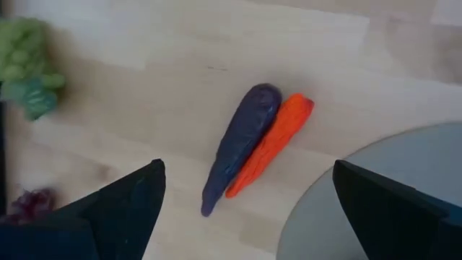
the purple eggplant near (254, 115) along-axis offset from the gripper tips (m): 0.128
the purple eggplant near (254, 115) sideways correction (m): 0.015 right
